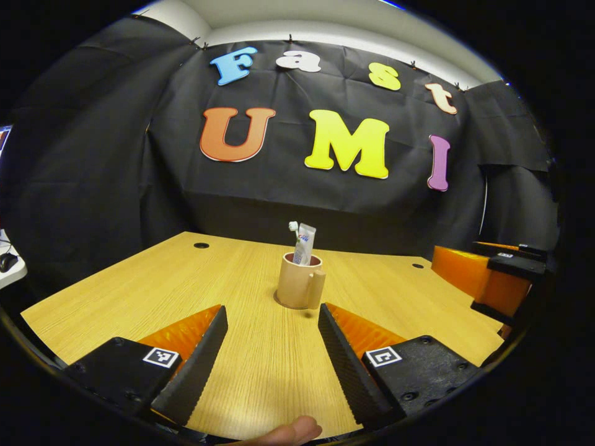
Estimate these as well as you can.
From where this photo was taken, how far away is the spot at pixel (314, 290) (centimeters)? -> 30.3 centimeters
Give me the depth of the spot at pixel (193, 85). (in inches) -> 22.7 inches
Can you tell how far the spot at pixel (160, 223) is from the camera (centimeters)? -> 63.7 centimeters
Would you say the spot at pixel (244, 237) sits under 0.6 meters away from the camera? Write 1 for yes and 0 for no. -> 0
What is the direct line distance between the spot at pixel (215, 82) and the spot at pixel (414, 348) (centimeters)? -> 106.3 centimeters
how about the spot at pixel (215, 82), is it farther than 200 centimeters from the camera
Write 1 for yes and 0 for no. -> 0
